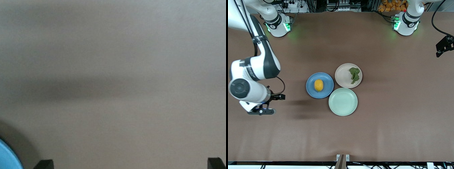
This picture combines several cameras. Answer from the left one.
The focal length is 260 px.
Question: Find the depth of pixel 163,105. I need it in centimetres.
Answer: 36.5 centimetres, roughly.

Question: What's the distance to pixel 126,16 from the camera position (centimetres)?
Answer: It's roughly 32.8 centimetres from the lens.

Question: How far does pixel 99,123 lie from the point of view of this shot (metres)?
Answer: About 0.377 metres from the camera.

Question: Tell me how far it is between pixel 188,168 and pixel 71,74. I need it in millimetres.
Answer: roughly 227 millimetres

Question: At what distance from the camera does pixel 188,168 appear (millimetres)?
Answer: It's 397 millimetres away.

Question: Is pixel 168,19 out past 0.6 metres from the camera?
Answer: No

